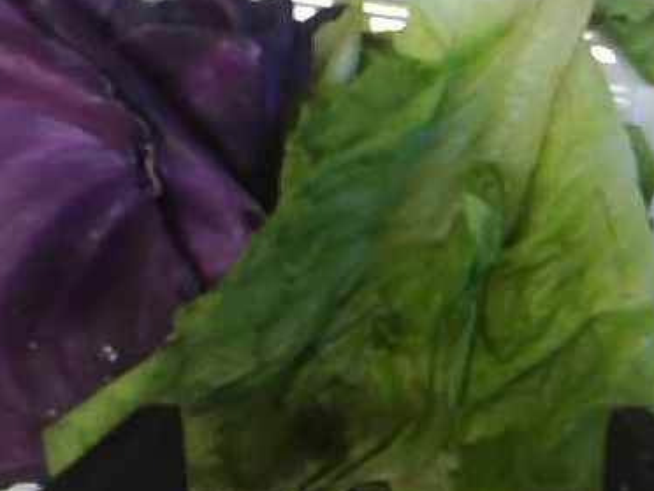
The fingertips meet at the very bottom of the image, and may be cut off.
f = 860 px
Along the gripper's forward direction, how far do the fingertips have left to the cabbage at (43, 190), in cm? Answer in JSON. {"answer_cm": 3.0}
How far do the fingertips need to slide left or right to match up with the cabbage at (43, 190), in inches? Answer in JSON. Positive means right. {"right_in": -2.2}
